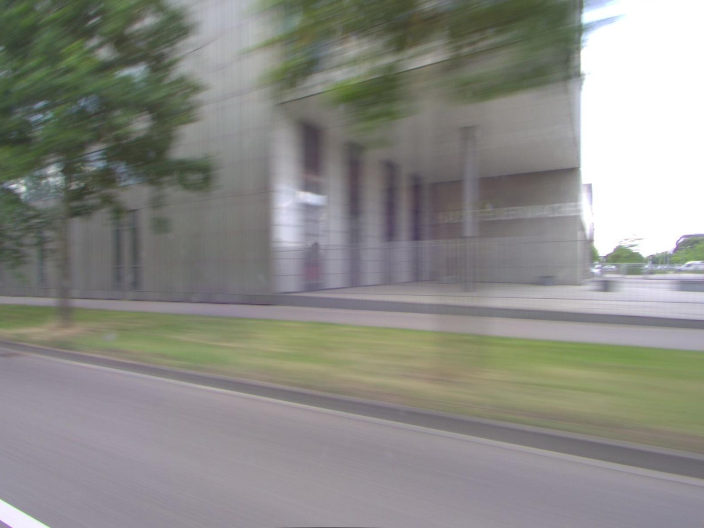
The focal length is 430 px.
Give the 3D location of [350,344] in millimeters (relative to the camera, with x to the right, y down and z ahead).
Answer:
(-43, 1521, 8496)

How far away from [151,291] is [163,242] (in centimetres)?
232

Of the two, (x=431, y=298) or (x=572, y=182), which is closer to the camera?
(x=431, y=298)

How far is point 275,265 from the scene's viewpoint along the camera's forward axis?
51.7 feet

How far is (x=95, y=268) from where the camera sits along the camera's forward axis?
21.4 m

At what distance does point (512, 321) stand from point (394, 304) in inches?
138

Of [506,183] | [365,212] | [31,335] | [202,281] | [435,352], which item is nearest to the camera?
[435,352]

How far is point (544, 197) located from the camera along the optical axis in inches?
1113

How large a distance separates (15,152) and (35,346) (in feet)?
13.8

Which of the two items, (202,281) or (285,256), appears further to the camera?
(202,281)

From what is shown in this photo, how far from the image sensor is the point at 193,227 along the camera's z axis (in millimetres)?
17901

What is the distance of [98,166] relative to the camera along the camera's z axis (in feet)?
39.9

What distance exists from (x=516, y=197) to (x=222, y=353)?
84.8ft

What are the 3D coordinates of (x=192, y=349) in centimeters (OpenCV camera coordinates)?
(-293, 150, 774)

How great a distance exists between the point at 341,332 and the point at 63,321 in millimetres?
6975

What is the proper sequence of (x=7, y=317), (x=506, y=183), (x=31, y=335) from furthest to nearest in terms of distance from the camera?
(x=506, y=183) → (x=7, y=317) → (x=31, y=335)

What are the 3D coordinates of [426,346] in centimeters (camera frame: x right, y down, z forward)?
(140, 150, 822)

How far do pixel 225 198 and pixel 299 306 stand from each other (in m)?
5.42

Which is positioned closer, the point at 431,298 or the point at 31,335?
the point at 31,335

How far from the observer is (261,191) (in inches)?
635

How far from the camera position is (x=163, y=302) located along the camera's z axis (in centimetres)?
1764

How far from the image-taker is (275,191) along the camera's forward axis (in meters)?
15.8

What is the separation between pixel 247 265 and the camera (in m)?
16.4
